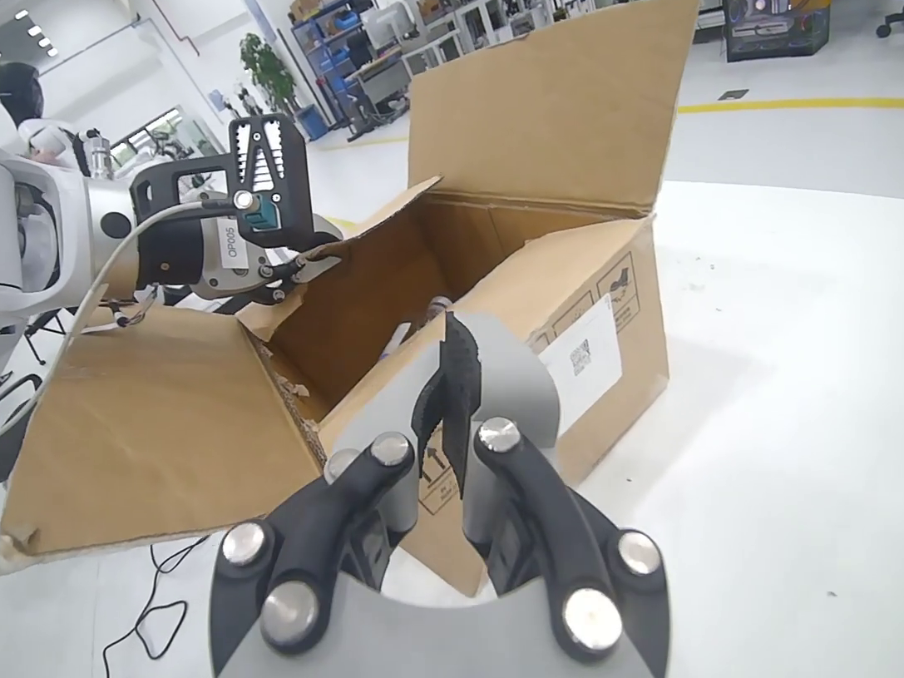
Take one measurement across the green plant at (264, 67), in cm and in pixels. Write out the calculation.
Actual span ≈ 123.4 cm
Edges: (242, 39), (296, 108)
Span in the image = √((296 - 242)² + (108 - 39)²) = 88 px
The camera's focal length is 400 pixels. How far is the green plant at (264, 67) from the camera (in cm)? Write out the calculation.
Distance = focal length · actual span / span in the image = 400 · 123.4 / 88 = 560.9 cm
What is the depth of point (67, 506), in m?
0.130
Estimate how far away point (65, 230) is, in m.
0.203
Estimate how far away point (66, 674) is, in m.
1.109
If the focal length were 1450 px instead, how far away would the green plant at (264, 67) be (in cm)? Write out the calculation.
Distance = focal length · actual span / span in the image = 1450 · 123.4 / 88 = 2033.3 cm
